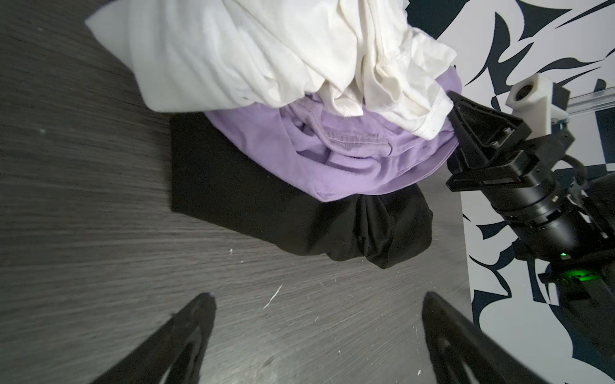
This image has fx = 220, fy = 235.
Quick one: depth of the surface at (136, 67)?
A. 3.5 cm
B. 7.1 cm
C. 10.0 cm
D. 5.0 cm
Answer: C.
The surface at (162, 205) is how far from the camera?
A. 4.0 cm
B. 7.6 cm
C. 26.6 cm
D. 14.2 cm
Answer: D.
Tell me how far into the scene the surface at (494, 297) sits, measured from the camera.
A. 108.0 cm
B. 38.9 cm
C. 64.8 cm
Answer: C.
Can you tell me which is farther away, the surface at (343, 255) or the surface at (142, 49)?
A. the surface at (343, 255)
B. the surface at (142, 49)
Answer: A.
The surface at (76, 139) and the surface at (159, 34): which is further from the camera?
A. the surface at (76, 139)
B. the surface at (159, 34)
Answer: A.
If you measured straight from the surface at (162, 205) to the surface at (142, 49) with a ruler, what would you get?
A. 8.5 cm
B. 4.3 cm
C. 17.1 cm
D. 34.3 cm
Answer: A.
